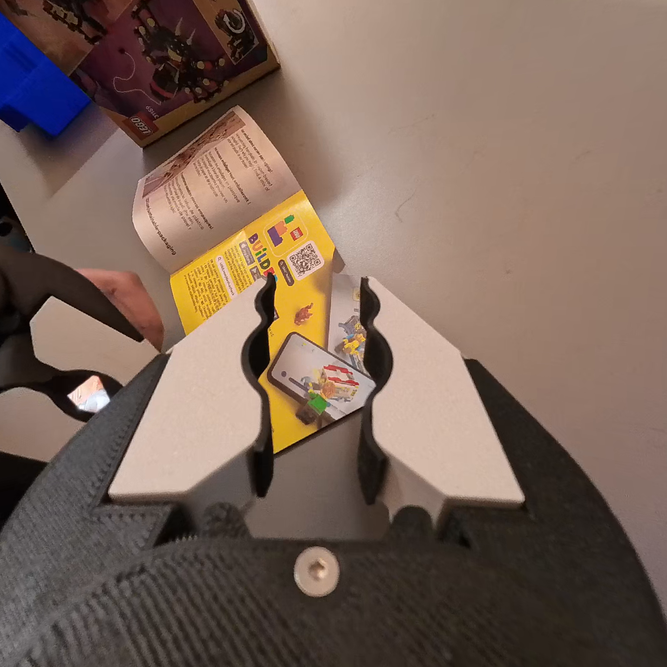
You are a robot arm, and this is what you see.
Which is further into the scene, the surface at (380,178) or the surface at (626,210)? Format: JSON
Answer:
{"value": "surface at (380,178)"}
Which is further into the scene, the surface at (508,501) or the surface at (466,118)? Format: JSON
Answer:
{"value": "surface at (466,118)"}
Which is further into the scene, the surface at (662,32) or the surface at (124,361)? Format: JSON
Answer:
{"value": "surface at (662,32)"}
please estimate depth for the surface at (324,381)
[centimeters] Format: JSON
Answer:
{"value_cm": 18.7}
I'm wondering how far the surface at (626,210) is from the surface at (324,381). [centimeters] Format: JSON
Answer:
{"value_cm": 15.5}
What is the direct line distance between the surface at (380,178) and the surface at (124,361)? [centimeters] Format: JSON
Answer:
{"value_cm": 16.7}
